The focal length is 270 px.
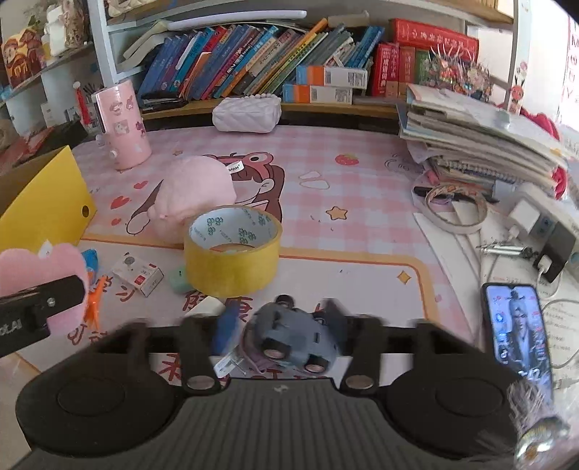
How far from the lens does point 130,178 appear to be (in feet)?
1.351

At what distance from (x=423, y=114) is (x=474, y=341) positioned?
0.292 metres

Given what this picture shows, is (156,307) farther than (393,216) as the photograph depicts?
No

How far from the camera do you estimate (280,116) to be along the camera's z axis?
0.491 meters

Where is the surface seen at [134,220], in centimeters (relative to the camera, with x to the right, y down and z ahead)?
(-19.4, -2.6, 32.4)

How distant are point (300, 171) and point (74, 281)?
12.65 inches

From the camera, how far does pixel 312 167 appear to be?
1.273 feet

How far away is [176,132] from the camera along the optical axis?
1.783 ft

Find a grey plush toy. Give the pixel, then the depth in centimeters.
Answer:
[292,340], 12.4 centimeters

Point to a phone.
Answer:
[517, 329]

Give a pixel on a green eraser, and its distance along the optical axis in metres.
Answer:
(179,280), 0.232 metres

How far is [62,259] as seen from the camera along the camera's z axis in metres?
0.133

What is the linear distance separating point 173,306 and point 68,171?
0.821 ft

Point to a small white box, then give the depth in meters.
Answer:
[137,277], 0.236 meters

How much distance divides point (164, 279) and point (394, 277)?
22.6 cm

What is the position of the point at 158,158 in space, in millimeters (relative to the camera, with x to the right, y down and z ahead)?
(-226, -152, 453)

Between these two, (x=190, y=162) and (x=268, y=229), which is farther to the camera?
(x=190, y=162)

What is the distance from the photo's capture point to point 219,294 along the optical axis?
0.699 ft

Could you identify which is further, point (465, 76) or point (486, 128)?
point (465, 76)

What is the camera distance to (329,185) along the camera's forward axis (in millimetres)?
353

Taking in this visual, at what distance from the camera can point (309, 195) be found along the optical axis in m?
0.339
